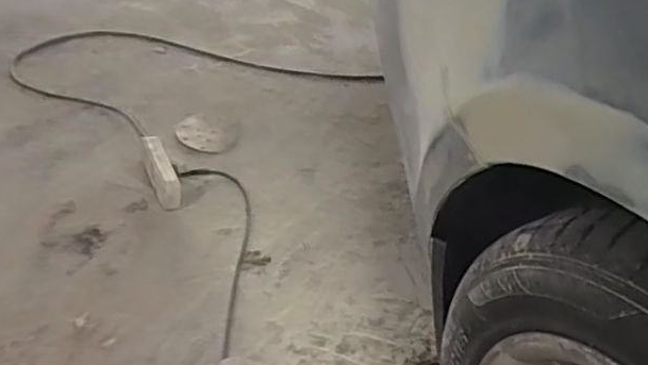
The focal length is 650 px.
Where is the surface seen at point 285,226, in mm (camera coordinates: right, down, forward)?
(-65, 81, 1224)

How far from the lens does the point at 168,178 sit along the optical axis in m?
1.30

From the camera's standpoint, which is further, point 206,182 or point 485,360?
point 206,182

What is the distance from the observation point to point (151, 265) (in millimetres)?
1217

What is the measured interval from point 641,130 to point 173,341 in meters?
0.91

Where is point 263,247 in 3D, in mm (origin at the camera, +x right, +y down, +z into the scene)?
(-102, 117, 1192)

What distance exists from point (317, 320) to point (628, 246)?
2.404ft

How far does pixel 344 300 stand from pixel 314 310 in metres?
0.05

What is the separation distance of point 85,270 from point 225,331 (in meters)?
0.30

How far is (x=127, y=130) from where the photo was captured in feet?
4.78

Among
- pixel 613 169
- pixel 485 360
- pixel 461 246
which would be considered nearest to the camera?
pixel 613 169

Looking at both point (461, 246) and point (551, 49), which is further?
point (461, 246)

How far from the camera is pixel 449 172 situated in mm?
555

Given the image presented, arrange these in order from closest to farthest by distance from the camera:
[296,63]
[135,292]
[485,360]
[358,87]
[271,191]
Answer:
[485,360], [135,292], [271,191], [358,87], [296,63]

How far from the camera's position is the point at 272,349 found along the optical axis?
102.8 centimetres

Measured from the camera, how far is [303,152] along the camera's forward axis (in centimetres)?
138.1

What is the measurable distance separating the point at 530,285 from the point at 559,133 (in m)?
0.15

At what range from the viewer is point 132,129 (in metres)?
1.43

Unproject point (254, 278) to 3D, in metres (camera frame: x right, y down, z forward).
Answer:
(-0.112, 0.164, 1.139)

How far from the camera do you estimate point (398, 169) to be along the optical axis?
1329 mm

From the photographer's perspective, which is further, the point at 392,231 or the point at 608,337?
the point at 392,231

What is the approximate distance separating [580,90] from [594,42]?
2.7cm

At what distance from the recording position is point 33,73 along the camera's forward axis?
176.9cm
